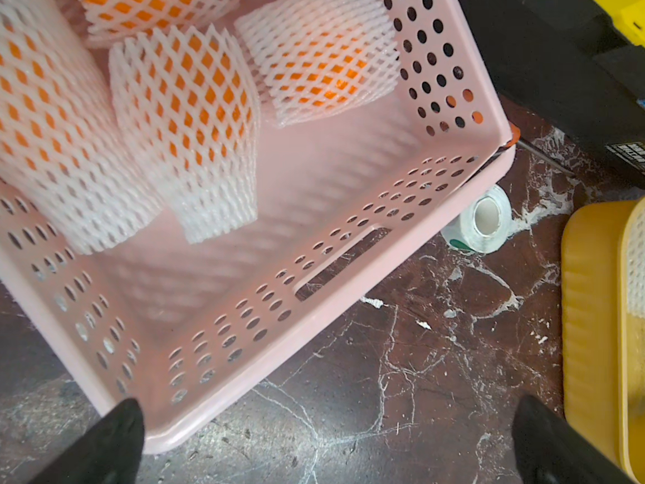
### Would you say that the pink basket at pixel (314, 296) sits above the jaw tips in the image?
Yes

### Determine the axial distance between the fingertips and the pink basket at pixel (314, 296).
Around 9.2 cm

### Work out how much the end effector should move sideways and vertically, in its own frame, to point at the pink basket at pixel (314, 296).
Left by 0.7 cm / down by 4.2 cm

